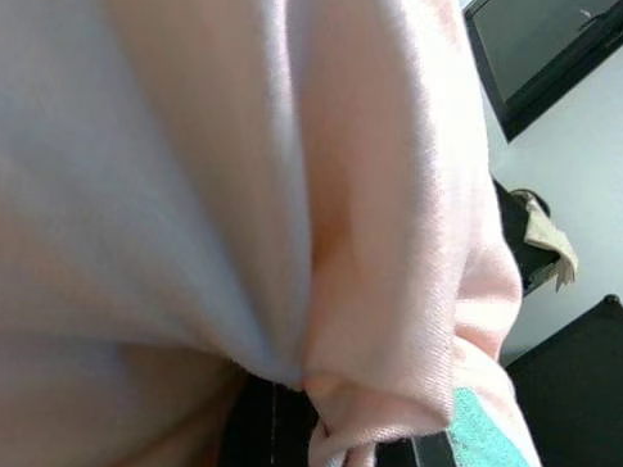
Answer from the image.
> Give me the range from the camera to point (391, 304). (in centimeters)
6.1 cm
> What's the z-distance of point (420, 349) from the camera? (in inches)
2.4 in
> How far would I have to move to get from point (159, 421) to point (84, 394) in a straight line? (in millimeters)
12 mm
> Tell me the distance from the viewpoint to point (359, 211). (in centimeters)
6.3 cm
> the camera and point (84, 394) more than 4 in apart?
no
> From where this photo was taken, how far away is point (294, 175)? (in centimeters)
6.1 cm
